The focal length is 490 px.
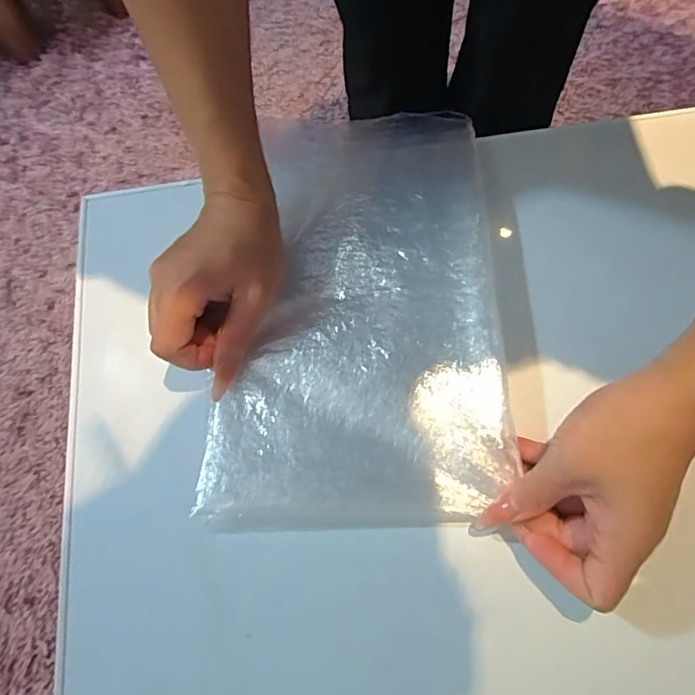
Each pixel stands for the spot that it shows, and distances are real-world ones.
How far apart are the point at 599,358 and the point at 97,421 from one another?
0.332 m

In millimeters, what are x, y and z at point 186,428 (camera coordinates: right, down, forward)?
(-98, 49, 303)

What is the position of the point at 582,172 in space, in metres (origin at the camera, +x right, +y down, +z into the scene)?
(0.174, -0.129, 0.354)

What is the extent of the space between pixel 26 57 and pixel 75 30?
116 mm

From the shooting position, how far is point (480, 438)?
27.5 centimetres

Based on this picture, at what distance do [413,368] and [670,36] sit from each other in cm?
112.5

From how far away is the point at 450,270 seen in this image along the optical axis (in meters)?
0.313

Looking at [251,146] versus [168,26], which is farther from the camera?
[251,146]

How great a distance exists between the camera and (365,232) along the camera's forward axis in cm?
32.0

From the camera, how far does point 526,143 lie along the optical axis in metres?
0.355

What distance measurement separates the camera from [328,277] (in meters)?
0.316

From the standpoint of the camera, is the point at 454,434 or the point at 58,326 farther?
the point at 58,326

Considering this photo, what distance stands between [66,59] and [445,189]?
1.056 m

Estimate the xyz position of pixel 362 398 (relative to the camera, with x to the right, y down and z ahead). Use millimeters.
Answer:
(9, 30, 290)

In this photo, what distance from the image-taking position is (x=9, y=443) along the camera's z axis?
2.509 ft

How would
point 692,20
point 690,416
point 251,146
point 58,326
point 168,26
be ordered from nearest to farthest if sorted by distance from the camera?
point 690,416 < point 168,26 < point 251,146 < point 58,326 < point 692,20

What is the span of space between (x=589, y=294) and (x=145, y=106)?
997 mm

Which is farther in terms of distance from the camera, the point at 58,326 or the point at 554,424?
the point at 58,326

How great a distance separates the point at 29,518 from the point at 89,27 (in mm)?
977

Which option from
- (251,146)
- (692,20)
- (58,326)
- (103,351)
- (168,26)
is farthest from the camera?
(692,20)

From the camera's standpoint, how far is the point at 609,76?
0.948 m

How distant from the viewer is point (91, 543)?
10.86 inches

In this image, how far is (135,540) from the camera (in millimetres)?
276
